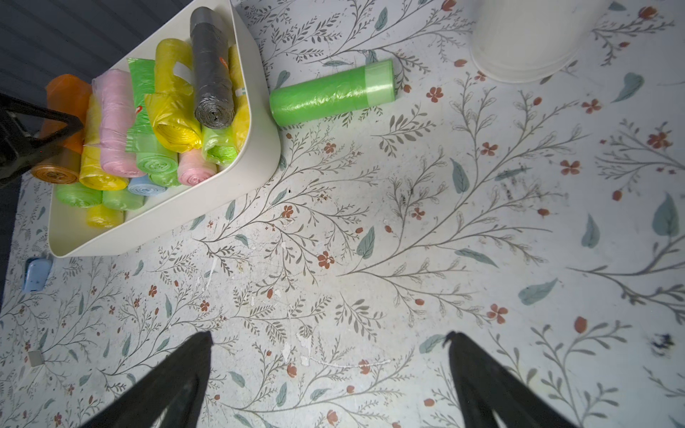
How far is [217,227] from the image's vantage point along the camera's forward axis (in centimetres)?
33.6

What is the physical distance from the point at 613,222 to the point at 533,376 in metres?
0.131

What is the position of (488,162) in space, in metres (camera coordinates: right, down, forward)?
(0.151, -0.042, 0.231)

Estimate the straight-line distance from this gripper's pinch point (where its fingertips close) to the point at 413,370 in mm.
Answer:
169

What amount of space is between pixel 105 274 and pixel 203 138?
0.305 metres

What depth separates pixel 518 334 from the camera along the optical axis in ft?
0.651

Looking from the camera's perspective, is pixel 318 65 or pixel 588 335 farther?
pixel 318 65

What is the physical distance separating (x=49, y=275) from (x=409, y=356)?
2.173 ft

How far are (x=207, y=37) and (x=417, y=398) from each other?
16.70 inches

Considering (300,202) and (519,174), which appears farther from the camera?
(300,202)

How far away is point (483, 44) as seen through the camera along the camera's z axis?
0.742ft

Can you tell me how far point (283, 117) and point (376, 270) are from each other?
0.201m

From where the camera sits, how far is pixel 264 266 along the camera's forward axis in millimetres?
297

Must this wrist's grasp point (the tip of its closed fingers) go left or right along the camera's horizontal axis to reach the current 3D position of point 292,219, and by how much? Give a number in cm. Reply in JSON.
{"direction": "left", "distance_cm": 4.9}

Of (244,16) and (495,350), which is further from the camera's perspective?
(244,16)

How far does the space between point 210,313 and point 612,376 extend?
1.275ft

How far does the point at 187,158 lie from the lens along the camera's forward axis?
0.309 meters

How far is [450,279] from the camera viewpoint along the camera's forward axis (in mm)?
223

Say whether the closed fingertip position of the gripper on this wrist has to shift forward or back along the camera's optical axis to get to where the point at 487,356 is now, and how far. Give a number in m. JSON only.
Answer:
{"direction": "back", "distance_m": 0.018}

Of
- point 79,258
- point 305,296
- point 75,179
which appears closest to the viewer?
point 305,296

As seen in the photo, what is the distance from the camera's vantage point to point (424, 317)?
0.739 feet

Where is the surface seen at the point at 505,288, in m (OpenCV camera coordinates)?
(0.151, 0.063, 0.208)

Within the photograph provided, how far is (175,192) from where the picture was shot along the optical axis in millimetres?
374

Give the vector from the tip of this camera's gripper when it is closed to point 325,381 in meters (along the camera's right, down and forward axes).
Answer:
(-0.006, 0.113, 0.151)

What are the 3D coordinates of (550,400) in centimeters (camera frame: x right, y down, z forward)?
(16.9, 13.7, 18.5)

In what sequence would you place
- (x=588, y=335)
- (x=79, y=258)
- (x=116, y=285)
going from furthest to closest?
1. (x=79, y=258)
2. (x=116, y=285)
3. (x=588, y=335)

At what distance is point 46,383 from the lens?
0.401 m
